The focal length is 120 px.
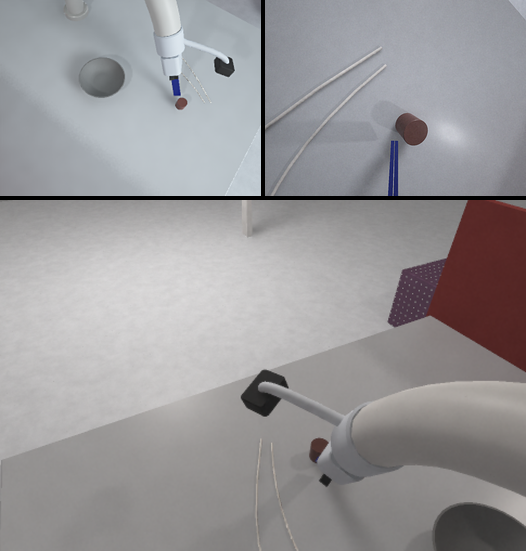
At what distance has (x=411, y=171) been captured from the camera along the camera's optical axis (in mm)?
177

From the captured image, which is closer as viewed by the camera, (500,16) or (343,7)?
(343,7)

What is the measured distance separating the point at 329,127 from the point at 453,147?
184mm

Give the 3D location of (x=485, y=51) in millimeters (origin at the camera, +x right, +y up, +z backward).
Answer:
(138, 72, -186)

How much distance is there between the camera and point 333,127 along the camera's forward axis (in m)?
0.134

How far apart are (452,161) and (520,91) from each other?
18.6 centimetres

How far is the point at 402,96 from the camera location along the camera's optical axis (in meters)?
0.154

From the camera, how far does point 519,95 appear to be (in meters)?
0.229

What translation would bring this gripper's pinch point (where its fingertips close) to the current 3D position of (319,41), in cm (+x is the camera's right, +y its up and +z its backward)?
(-7.3, 11.0, 2.1)

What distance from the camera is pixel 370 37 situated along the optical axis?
0.132 meters

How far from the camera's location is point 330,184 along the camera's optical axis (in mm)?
143

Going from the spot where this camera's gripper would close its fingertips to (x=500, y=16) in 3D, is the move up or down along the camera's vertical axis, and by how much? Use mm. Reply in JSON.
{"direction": "up", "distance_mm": 180}

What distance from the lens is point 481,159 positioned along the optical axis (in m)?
0.223

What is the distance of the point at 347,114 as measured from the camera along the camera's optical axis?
5.38 inches

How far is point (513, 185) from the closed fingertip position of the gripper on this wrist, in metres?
0.327

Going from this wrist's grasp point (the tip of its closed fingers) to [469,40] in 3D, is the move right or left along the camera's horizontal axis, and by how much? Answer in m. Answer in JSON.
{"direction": "right", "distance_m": 0.106}

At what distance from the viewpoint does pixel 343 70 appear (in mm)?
127

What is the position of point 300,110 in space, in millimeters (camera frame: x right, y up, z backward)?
(-96, -12, -122)

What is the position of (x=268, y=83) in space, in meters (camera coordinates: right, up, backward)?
(-0.116, 0.013, -0.111)

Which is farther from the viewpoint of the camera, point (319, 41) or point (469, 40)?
point (469, 40)

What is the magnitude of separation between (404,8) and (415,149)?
0.179 m

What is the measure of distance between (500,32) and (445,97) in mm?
137

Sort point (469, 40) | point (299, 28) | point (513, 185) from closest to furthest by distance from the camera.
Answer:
point (299, 28), point (469, 40), point (513, 185)

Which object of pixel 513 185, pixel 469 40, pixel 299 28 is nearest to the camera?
pixel 299 28

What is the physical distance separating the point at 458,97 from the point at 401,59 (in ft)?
0.350

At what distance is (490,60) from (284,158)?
29.8 centimetres

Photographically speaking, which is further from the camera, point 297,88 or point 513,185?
point 513,185
